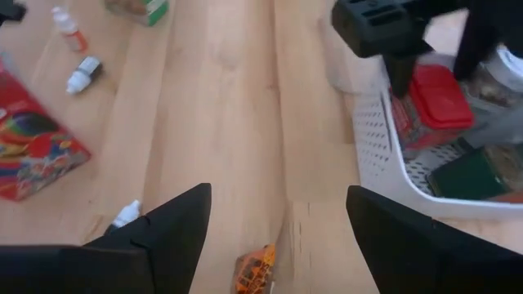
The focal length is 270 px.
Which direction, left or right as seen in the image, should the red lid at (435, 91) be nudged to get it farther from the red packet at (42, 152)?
right
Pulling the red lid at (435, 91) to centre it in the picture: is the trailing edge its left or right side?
right
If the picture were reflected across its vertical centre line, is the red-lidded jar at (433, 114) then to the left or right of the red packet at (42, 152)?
left
